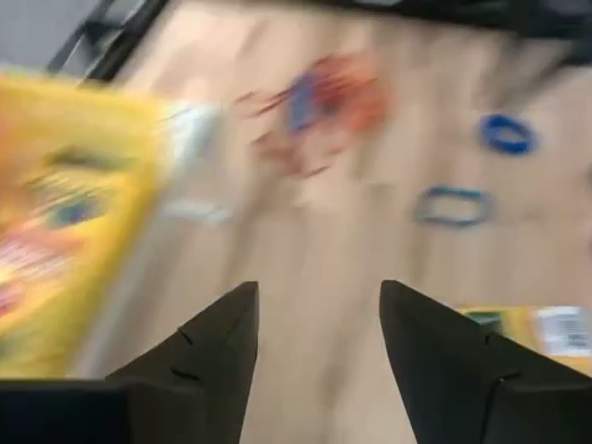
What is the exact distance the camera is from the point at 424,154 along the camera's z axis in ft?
1.407

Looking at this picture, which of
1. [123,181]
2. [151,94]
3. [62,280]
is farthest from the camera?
[151,94]

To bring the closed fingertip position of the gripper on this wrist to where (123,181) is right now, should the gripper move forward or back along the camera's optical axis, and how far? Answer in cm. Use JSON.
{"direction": "forward", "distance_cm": 9.5}

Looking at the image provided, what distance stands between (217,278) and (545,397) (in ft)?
1.086

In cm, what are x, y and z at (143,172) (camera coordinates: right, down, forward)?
(-8.3, -2.7, 21.5)

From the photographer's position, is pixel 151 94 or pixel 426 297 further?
pixel 151 94

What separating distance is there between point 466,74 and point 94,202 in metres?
0.457

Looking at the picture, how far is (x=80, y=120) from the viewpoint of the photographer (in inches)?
8.66

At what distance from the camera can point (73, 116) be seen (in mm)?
220

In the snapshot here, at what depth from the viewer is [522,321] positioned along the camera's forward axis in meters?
0.328

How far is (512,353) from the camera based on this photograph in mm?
67

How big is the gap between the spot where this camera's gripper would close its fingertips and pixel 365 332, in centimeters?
24.3

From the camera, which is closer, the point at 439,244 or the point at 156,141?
the point at 156,141

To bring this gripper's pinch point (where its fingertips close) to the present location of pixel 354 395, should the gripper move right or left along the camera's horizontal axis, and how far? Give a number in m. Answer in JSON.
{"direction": "right", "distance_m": 0.038}

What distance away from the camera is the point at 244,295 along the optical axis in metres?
0.094

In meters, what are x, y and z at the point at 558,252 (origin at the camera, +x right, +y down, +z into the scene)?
(0.240, 0.028, 0.368)

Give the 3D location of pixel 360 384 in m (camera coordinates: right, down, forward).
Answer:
(0.051, 0.128, 0.315)

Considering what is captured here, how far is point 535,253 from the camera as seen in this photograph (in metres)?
0.368

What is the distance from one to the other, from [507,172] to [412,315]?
0.389 m

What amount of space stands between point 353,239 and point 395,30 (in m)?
0.325

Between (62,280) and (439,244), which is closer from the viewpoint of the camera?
(62,280)

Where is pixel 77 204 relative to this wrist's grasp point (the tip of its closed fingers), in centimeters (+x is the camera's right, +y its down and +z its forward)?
(-12.0, -2.9, 9.2)

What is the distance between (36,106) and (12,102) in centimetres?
1.5

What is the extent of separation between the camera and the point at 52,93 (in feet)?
0.698

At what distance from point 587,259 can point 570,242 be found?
0.79 inches

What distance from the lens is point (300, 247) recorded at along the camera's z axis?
0.377 m

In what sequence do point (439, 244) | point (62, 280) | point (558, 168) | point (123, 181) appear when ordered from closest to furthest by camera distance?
point (62, 280) → point (123, 181) → point (439, 244) → point (558, 168)
